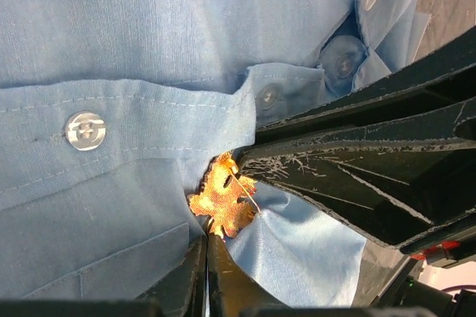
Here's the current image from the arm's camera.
Is the garment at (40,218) right of the gripper or left of it? Reply in plain English. Confirmed: left.
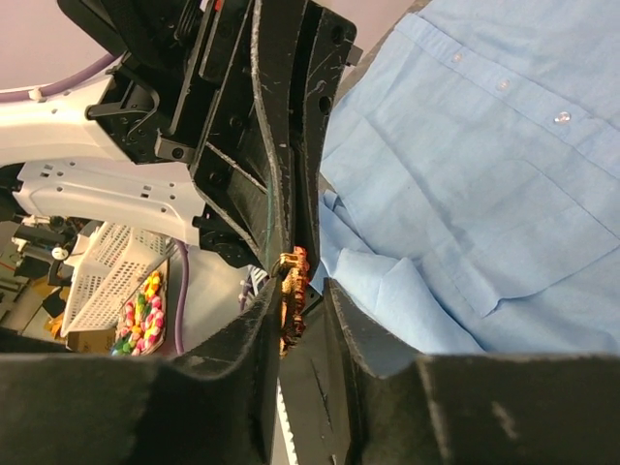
Is the fabric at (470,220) right of the gripper or left of it? Reply in plain English. Confirmed: right.
